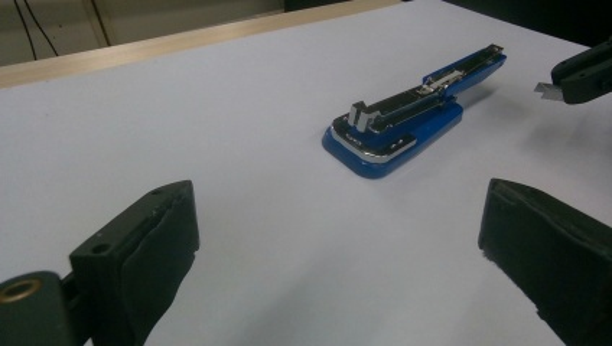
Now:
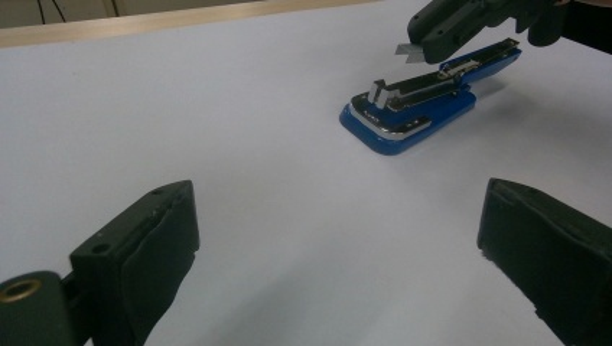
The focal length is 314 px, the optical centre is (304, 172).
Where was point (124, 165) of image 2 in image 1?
[95, 212]
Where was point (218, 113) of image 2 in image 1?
[195, 147]
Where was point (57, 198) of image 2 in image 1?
[21, 256]
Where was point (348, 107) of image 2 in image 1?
[330, 130]
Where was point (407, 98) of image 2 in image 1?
[390, 117]
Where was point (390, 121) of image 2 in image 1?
[373, 143]
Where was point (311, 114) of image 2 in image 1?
[292, 140]
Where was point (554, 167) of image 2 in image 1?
[550, 177]
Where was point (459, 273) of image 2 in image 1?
[454, 307]
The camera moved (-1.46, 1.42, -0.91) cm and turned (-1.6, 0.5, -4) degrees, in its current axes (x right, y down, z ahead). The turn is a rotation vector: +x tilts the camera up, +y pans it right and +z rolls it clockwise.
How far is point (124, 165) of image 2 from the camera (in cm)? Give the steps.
Same point in image 1: (95, 212)
Lens distortion: small
Without the rotation = (95, 212) rotated by (1.6, -0.5, 4) degrees = (90, 189)
Shift in x = 90 − 124 = -34 px
Pixels from centre = 90 − 304 = -214 px
Depth = (focal length × move right − pixels from centre × move ahead) / shift = (314 × (-1.46) − (-214) × (-0.91)) / (-34) = (-458.44 − 194.74) / (-34) = -653.18 / (-34) = 19.2 cm
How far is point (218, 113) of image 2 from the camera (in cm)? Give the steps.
Same point in image 1: (195, 147)
Lens distortion: small
Without the rotation = (195, 147) rotated by (1.6, -0.5, 4) degrees = (194, 130)
Shift in x = 194 − 218 = -24 px
Pixels from centre = 194 − 304 = -110 px
Depth = (focal length × move right − pixels from centre × move ahead) / shift = (314 × (-1.46) − (-110) × (-0.91)) / (-24) = (-458.44 − 100.1) / (-24) = -558.54 / (-24) = 23.3 cm
